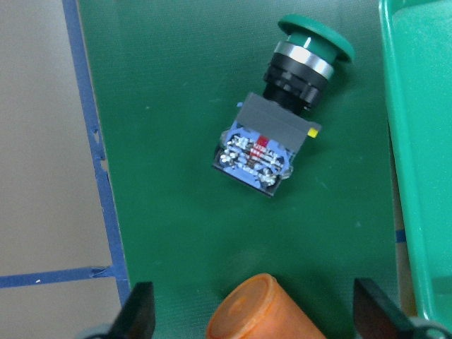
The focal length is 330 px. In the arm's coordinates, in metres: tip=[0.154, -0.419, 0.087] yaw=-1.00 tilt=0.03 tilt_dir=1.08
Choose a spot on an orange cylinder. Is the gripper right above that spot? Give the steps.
Orange cylinder: pixel (264, 311)
Spot straight below the gripper: (249, 273)
Offset right in the picture ≈ 0.005 m
Offset up in the picture ≈ -0.007 m
Picture right, in the arm's axes = (cos(yaw), sin(yaw)) = (cos(-1.00), sin(-1.00)) = (0.540, -0.841)
Picture up, in the arm's axes = (-sin(yaw), cos(yaw)) = (0.841, 0.540)
Move = offset right * picture right + offset up * picture up = 0.005 * (0.540, -0.841) + (-0.007) * (0.841, 0.540) = (-0.003, -0.008) m
Goal = tip + move = (0.154, -0.419) + (-0.003, -0.008) = (0.151, -0.427) m
Length of the move = sqrt((-0.003)^2 + (-0.008)^2) = 0.009 m
Lined up (within 0.02 m)? 0.009 < 0.02, so yes
